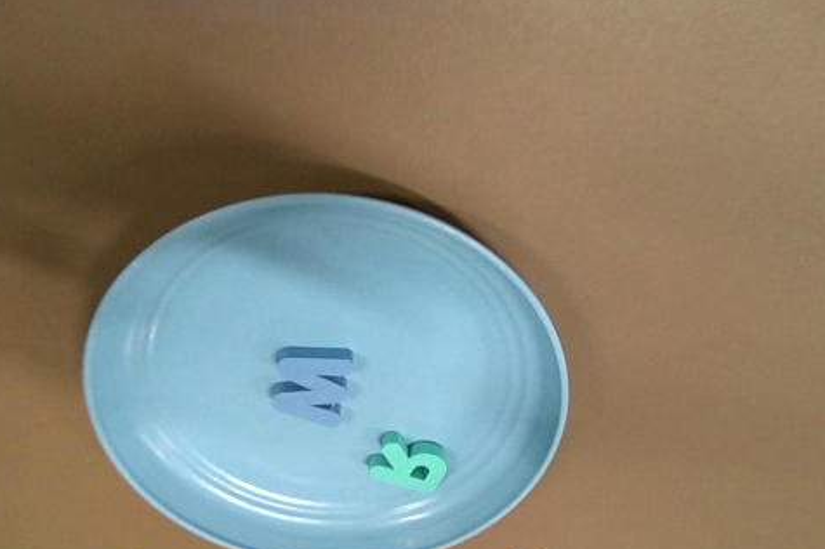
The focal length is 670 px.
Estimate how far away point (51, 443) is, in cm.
32.3
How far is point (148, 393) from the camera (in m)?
0.290
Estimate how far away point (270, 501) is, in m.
0.331
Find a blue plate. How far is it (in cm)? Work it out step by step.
Location: (212, 306)
Edges: (84, 380), (567, 380)
Apparent size = 567 - 84 = 483 px
Physical size ≈ 19.2 cm
Depth = focal length × physical size / apparent size = 670 × 19.2 / 483 = 26.6 cm
